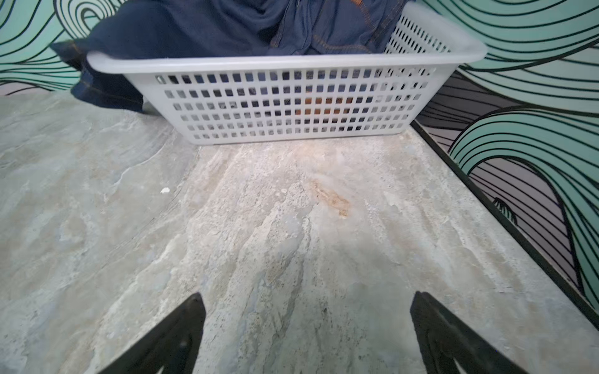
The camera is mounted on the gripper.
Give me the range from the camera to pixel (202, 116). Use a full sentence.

Looking through the camera, pixel (202, 116) is about 8.4 inches away.

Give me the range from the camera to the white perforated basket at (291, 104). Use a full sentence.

Looking through the camera, the white perforated basket at (291, 104) is about 8.4 inches away.

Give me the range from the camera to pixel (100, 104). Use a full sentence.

Looking through the camera, pixel (100, 104) is about 7.6 inches away.

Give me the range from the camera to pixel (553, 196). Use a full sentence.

Looking through the camera, pixel (553, 196) is about 8.7 inches away.

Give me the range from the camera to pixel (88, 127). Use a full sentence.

Looking through the camera, pixel (88, 127) is about 11.1 inches away.

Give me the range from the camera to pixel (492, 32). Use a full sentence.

Looking through the camera, pixel (492, 32) is about 10.0 inches away.

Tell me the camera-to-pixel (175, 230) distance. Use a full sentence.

The z-distance from the camera to pixel (175, 230) is 7.5 inches.

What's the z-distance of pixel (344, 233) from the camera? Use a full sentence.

Measured from the camera, pixel (344, 233) is 7.6 inches away.

